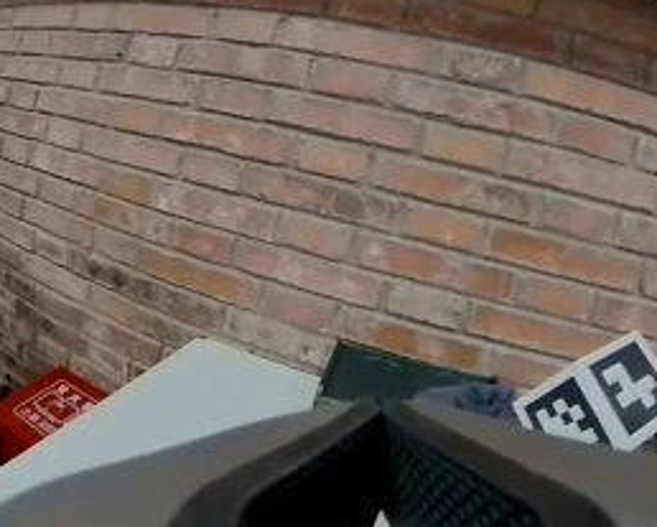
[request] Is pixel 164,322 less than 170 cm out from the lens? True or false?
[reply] true
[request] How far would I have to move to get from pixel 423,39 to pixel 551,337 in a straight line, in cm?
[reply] about 47.7 cm
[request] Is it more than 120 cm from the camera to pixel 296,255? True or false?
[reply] false
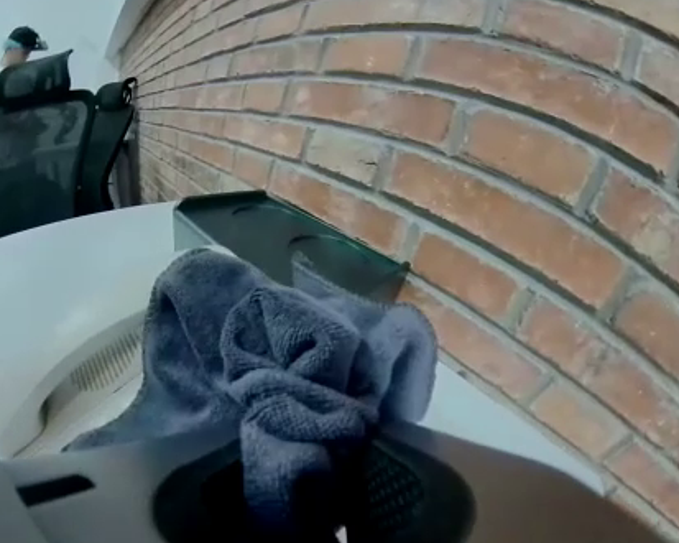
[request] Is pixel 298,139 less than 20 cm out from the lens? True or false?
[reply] false
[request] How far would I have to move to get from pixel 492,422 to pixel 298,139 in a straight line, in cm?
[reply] about 40.3 cm
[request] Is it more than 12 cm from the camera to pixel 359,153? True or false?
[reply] true
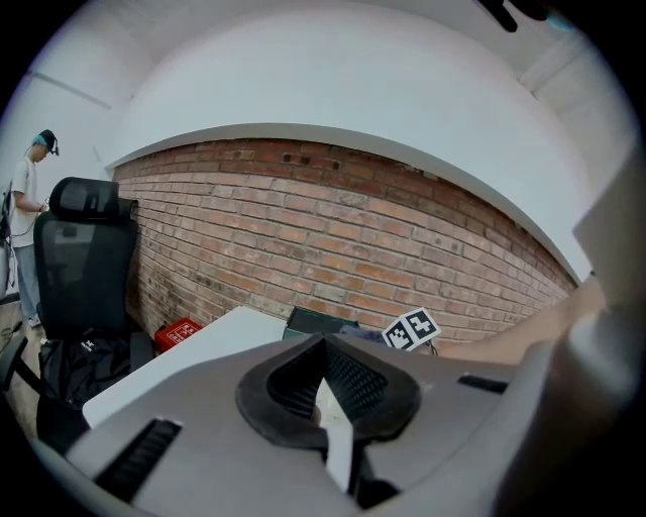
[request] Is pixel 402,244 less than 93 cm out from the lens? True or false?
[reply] true
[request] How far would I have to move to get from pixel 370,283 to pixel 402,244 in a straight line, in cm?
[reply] about 18.3 cm
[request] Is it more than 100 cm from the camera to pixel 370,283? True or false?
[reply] false
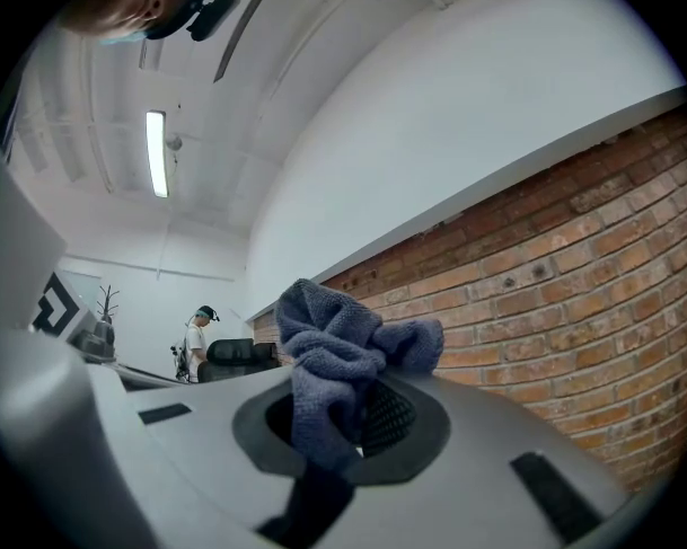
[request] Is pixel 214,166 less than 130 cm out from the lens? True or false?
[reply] false
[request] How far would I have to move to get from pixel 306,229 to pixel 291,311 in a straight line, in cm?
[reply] about 95.0 cm
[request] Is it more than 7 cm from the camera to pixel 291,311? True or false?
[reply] true
